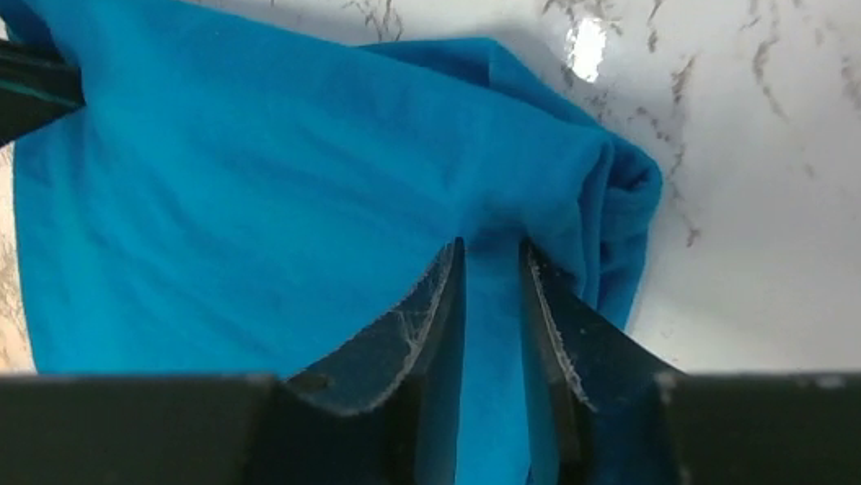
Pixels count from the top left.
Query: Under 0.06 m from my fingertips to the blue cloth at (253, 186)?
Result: No.
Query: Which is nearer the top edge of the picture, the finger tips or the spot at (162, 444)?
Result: The finger tips.
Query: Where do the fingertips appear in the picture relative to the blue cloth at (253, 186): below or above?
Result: Below.
